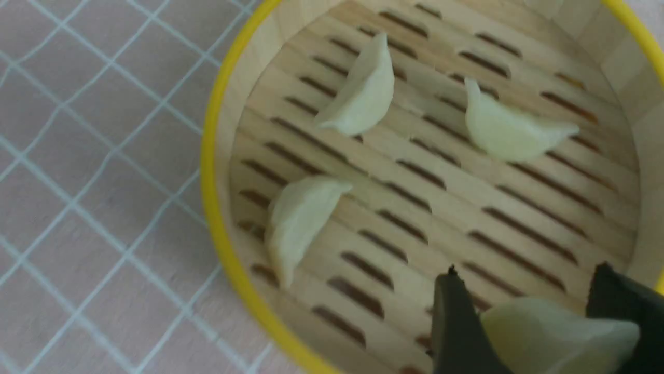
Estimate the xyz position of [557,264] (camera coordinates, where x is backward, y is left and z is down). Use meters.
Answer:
(-0.219, -0.100, 0.032)

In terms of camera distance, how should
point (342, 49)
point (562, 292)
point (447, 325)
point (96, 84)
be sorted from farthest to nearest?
point (96, 84)
point (342, 49)
point (562, 292)
point (447, 325)

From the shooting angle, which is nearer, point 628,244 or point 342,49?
point 628,244

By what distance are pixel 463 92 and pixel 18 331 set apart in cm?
28.6

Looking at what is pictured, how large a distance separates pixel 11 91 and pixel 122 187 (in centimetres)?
11.5

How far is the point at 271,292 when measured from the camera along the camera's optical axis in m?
0.221

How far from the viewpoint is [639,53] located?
22.6cm

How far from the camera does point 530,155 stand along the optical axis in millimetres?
230

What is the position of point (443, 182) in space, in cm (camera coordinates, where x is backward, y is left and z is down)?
(-24.1, -5.2, -0.7)

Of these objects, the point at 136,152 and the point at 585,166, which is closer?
the point at 585,166

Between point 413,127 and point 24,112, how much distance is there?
25.8 centimetres

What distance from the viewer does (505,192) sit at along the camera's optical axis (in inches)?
9.26

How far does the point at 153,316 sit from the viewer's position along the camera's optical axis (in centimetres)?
26.6

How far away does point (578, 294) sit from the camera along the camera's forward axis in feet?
0.700

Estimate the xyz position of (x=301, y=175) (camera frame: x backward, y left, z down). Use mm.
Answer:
(-242, 21, -11)

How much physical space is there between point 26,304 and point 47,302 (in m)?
0.013

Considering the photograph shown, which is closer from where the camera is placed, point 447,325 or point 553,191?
point 447,325

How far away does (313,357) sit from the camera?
0.192 metres

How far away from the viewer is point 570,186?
0.760ft

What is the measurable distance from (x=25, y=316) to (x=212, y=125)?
0.169 meters

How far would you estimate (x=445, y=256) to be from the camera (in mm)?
228

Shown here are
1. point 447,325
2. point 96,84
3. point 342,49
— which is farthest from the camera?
point 96,84

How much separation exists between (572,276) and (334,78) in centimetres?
15.5
